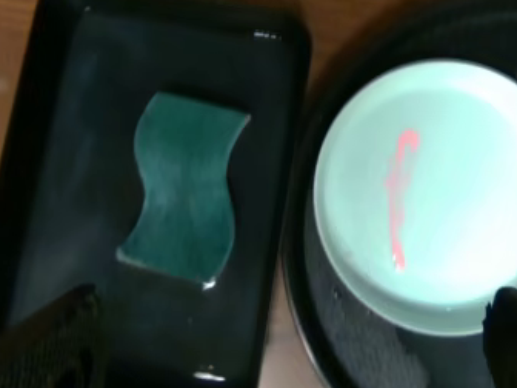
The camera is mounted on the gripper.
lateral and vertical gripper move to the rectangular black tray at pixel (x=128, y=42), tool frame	Left: 13 cm, then down: 3 cm
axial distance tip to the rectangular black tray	29 cm
